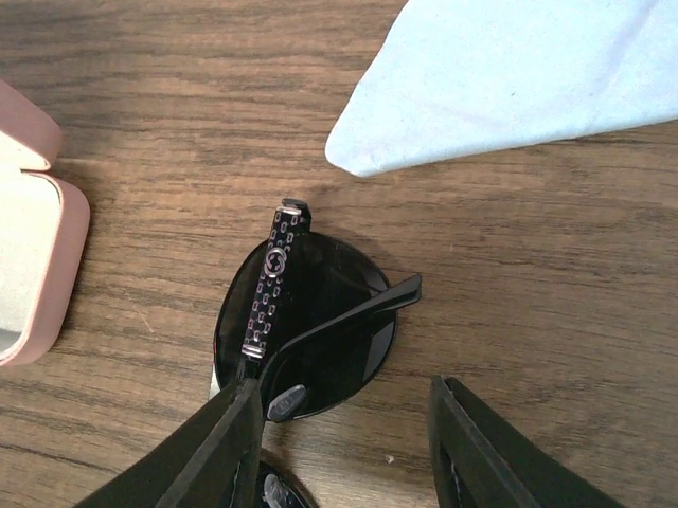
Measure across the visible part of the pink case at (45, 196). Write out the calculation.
True span ~ 8.1 cm
Endpoints: (45, 113), (45, 351)
Span in pixels = 351 - 113 = 238 px
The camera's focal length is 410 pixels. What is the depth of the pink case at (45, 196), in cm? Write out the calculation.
Depth = focal length * true span / span in pixels = 410 * 8.1 / 238 = 14.0 cm
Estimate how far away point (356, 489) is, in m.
0.12
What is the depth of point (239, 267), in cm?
14.3
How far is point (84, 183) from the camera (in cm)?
16.2
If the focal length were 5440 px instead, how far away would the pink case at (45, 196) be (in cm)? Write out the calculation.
Depth = focal length * true span / span in pixels = 5440 * 8.1 / 238 = 185.1 cm
